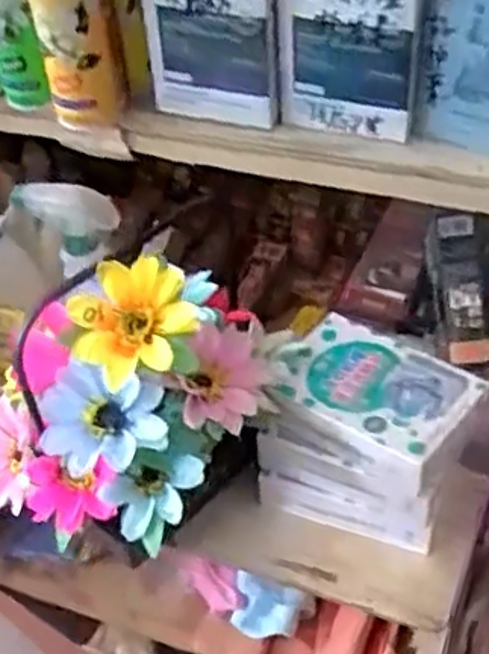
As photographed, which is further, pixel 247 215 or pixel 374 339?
pixel 247 215

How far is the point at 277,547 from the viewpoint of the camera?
0.792 metres

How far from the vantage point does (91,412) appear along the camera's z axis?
69.3cm

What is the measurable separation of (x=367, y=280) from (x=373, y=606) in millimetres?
307

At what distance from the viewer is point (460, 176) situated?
72.1 centimetres

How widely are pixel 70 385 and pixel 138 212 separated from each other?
37.3 centimetres

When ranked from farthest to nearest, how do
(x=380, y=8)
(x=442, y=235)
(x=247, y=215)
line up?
(x=247, y=215), (x=442, y=235), (x=380, y=8)

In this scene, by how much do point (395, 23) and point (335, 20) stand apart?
0.046 meters

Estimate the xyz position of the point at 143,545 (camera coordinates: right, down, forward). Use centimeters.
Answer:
(-8.1, 17.4, 68.1)

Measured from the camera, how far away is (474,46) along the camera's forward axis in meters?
0.679

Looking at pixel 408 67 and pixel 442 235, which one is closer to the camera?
pixel 408 67

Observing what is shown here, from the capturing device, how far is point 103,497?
2.262ft

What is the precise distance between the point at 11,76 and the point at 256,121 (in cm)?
21.9

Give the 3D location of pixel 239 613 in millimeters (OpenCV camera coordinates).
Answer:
(-5, 349, 1032)

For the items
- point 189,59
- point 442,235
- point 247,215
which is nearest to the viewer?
point 189,59

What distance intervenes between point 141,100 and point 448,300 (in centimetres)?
32.1

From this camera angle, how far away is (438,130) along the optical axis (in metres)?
0.743

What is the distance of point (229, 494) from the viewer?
2.740 feet

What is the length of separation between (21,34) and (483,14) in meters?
0.365

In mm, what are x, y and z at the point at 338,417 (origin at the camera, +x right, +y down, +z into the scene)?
(79, 77, 741)

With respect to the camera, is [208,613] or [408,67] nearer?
[408,67]

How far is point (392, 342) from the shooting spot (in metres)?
0.793

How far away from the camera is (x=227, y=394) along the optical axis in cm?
69.1
